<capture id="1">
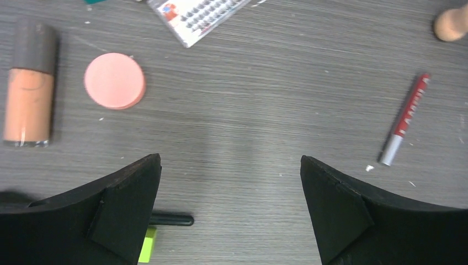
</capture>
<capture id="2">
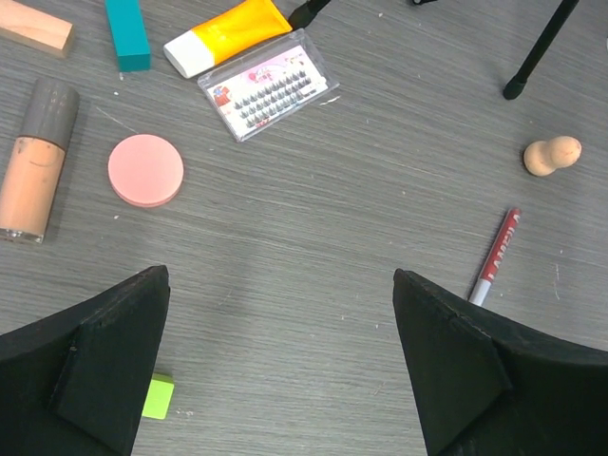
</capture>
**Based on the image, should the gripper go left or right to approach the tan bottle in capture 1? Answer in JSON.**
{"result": "left"}

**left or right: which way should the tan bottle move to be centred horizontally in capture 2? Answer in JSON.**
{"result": "right"}

